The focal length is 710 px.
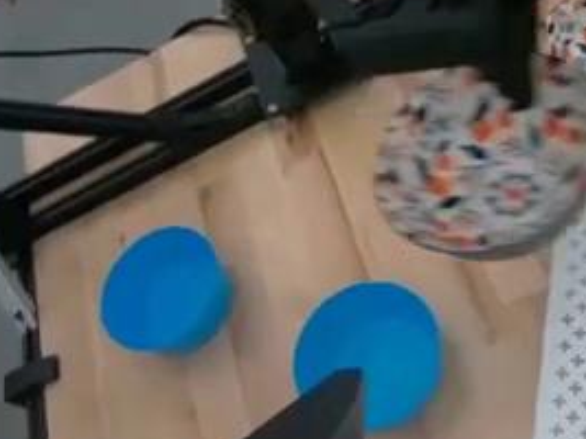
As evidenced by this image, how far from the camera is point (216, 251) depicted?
705 millimetres

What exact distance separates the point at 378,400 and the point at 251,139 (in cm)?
32.5

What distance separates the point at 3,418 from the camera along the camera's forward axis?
1904 mm

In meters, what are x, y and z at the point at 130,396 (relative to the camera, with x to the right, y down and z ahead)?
(-0.144, 0.161, 0.666)

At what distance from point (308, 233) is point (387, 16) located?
1.289 feet

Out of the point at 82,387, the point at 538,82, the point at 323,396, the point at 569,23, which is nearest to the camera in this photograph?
the point at 323,396

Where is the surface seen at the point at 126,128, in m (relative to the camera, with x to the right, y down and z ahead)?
(-0.157, -0.087, 0.737)

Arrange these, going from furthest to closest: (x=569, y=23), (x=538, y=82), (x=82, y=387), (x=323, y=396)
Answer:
(x=82, y=387) → (x=569, y=23) → (x=538, y=82) → (x=323, y=396)

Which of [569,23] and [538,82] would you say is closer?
[538,82]

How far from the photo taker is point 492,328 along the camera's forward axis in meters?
0.54

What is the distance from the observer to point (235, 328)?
65.1cm

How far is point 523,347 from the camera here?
0.52 meters

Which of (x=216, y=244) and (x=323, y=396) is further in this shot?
(x=216, y=244)

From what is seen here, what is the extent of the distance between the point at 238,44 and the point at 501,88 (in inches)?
20.29

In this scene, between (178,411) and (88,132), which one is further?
(88,132)

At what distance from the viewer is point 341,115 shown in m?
0.72

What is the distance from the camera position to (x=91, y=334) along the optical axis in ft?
2.38

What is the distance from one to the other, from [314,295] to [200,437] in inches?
6.10

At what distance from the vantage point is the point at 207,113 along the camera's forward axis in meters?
0.77

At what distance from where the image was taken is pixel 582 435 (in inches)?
13.66

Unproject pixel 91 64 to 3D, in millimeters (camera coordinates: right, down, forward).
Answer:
(-599, -468, 2348)

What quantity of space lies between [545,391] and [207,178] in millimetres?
470

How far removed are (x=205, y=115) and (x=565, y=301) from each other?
475 millimetres
